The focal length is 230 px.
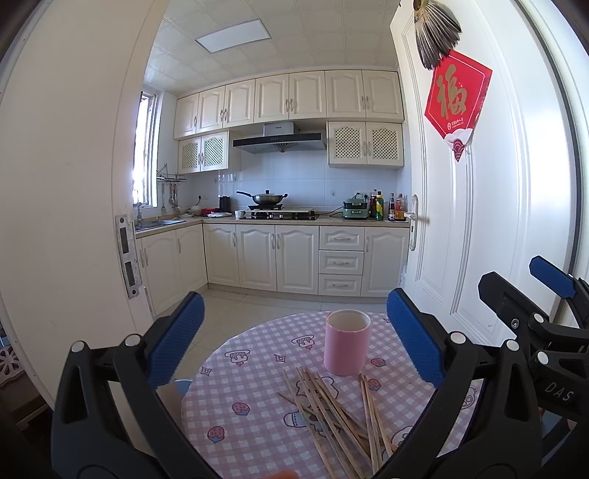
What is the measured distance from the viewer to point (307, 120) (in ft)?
6.799

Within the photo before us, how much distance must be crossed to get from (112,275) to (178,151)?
8.884ft

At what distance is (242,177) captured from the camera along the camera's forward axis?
2627 mm

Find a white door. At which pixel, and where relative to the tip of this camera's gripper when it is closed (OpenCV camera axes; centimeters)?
(479,206), offset (50.7, -9.1, 34.9)

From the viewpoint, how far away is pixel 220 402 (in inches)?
10.73

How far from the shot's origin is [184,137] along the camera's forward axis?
235.7 cm

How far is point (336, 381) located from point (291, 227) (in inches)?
67.91

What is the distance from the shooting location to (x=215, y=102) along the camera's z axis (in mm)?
2170

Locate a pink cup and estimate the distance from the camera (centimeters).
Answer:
(347, 343), 33.5 centimeters

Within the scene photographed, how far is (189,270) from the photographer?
2.001 m

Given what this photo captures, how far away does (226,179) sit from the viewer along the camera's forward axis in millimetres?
2684

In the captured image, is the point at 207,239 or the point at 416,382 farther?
the point at 207,239

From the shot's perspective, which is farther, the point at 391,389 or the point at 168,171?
the point at 168,171

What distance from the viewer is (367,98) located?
185.8 cm

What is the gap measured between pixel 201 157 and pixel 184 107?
717 millimetres

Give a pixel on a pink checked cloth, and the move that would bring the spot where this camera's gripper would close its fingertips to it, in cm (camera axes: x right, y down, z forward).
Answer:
(254, 398), offset (-6.9, 24.9, 16.3)

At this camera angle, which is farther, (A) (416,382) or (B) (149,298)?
(B) (149,298)

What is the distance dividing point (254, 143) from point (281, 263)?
118.0 centimetres

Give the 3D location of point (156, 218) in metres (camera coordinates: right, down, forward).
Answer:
(-1.522, -0.090, 2.133)

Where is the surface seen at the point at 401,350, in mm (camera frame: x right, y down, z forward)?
(226, 265, 398)
